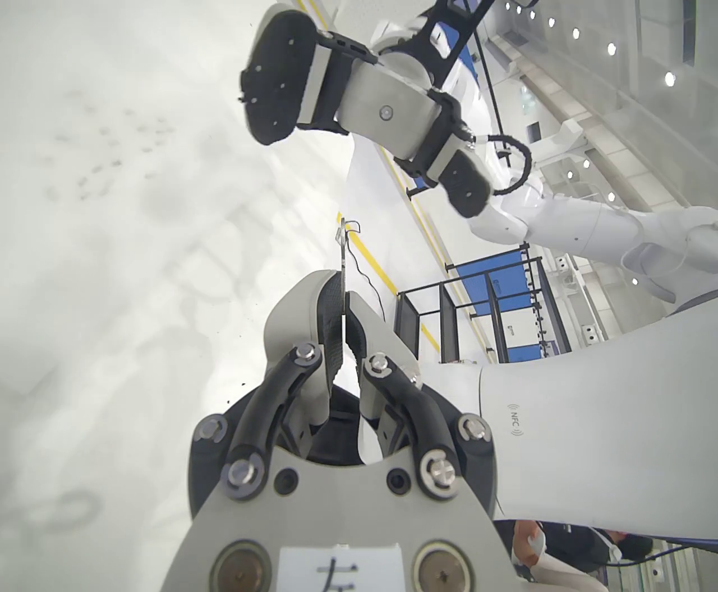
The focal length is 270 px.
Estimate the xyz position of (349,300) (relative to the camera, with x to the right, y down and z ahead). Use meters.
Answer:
(0.000, 0.002, 0.115)

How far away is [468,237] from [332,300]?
156.22 inches

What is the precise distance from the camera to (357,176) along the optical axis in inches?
89.21

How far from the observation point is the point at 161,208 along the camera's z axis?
0.210m

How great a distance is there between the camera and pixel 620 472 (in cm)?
25.6

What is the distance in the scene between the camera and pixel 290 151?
1.261 feet

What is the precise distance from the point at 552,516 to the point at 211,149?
575mm

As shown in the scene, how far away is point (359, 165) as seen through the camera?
236.5cm

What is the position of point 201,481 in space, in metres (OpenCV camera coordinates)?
(-0.036, 0.045, 0.062)

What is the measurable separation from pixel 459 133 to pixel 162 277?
230mm

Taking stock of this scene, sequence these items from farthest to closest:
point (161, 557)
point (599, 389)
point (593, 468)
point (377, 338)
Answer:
point (599, 389), point (593, 468), point (161, 557), point (377, 338)

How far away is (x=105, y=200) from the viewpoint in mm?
176

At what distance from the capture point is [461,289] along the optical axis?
3638 millimetres

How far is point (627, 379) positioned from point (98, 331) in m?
0.504

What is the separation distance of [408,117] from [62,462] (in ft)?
0.929

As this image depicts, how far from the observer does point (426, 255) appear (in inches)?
135.99

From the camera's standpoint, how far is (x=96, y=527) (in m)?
0.139

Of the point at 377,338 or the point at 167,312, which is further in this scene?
the point at 167,312

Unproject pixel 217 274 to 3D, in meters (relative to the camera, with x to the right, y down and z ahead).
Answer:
(-0.121, -0.020, 0.245)

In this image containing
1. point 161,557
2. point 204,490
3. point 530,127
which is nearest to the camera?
point 204,490

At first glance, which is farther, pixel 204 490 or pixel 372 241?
pixel 372 241

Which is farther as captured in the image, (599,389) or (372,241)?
(372,241)

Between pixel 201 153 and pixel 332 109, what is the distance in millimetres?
162
